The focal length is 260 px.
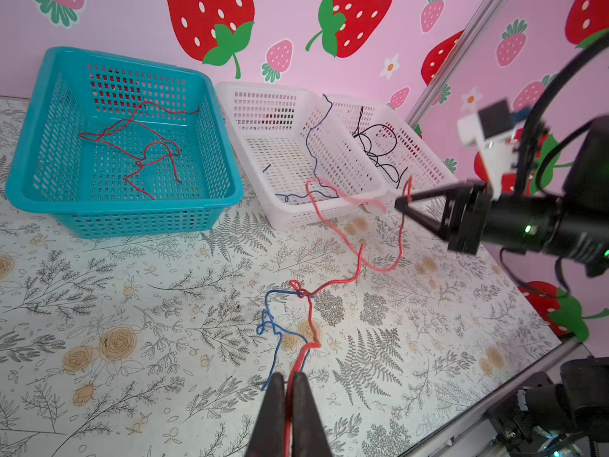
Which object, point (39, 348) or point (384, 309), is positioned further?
point (384, 309)

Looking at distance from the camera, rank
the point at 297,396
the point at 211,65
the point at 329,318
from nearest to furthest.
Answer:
the point at 297,396 → the point at 329,318 → the point at 211,65

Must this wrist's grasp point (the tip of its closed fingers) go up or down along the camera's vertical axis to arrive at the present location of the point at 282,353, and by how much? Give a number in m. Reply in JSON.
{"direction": "down", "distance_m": 0.117}

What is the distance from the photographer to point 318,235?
20.93 inches

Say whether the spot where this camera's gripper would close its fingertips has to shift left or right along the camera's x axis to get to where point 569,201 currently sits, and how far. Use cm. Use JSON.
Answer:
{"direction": "right", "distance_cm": 25.3}

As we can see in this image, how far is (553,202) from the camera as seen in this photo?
0.908 ft

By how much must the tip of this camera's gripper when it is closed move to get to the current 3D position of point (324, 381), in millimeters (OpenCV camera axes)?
(35, 153, 274)

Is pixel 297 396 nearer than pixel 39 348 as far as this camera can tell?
Yes

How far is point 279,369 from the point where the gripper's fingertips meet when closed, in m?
0.293

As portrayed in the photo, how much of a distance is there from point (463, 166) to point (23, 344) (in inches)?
40.76

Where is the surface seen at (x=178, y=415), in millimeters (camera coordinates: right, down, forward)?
(-147, 204, 281)

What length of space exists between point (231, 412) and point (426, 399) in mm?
304

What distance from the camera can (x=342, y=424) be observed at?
1.119 ft

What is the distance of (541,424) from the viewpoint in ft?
1.395

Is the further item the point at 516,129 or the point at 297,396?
the point at 516,129

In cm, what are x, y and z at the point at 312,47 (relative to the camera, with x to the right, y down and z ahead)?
(1.7, -41.4, 64.9)

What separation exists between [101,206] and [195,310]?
17.1cm

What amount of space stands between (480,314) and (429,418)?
275 millimetres

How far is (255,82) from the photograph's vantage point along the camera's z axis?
653mm

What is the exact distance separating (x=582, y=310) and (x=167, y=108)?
1035 mm

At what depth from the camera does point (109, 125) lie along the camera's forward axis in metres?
0.495

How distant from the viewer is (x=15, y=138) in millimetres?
409

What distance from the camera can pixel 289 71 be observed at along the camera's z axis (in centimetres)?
66.9

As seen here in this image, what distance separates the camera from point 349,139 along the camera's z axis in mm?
584

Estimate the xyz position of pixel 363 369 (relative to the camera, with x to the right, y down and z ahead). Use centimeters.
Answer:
(9.1, 20.7, 39.8)

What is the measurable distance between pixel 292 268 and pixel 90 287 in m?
0.298

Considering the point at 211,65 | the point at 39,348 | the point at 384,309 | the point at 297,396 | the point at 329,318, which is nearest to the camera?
the point at 297,396
